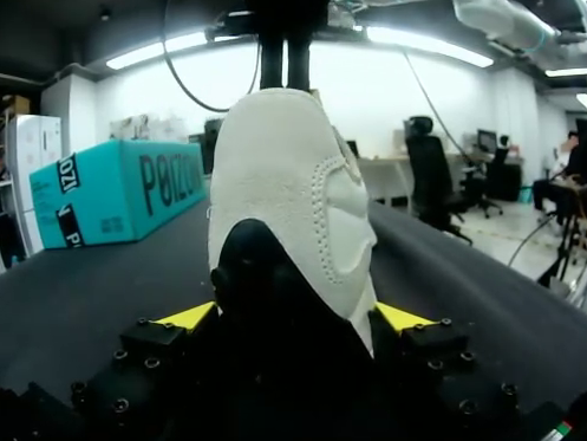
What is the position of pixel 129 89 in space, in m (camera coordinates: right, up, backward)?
(-2.396, 1.891, -2.679)

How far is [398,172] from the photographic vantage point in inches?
120.41

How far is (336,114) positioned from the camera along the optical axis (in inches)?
118.83

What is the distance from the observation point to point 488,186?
2717 mm

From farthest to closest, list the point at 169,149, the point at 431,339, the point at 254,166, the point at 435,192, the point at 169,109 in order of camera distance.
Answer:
the point at 169,109, the point at 435,192, the point at 169,149, the point at 254,166, the point at 431,339

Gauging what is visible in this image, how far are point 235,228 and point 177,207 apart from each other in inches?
18.49

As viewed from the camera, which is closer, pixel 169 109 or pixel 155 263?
pixel 155 263

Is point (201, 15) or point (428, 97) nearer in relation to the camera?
point (201, 15)

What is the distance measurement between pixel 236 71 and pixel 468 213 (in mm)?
3528

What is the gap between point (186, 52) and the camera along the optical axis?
103.56 inches

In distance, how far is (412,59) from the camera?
2.916 m

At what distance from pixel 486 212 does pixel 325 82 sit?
2700 millimetres

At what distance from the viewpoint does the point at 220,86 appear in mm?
2792

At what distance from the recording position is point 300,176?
8.3 centimetres

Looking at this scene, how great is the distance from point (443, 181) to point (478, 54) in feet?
9.978

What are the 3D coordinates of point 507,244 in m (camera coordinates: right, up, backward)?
(2.008, -0.233, -1.703)

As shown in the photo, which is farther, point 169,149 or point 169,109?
point 169,109

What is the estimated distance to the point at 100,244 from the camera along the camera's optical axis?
0.322 meters

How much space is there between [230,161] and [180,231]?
0.324m

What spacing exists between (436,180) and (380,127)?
1717mm

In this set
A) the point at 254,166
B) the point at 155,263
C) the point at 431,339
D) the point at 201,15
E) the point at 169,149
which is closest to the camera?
the point at 431,339

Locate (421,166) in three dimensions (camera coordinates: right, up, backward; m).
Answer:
(0.989, 0.419, -1.728)

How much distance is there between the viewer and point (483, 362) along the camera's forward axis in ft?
0.259
